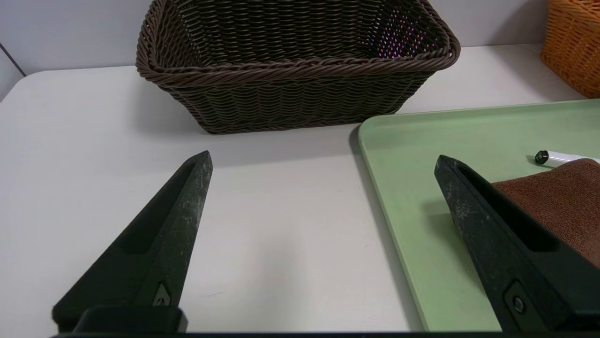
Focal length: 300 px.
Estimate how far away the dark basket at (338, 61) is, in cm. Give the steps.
Actual size ≈ 27.2 cm
Opposite edges: (137, 66), (447, 66)
Size in the image = 447 - 137 = 310 px
Depth = focal length × actual size / size in the image = 300 × 27.2 / 310 = 26.3 cm
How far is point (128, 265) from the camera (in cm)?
6.8
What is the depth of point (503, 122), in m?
0.359
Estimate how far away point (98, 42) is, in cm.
40.9
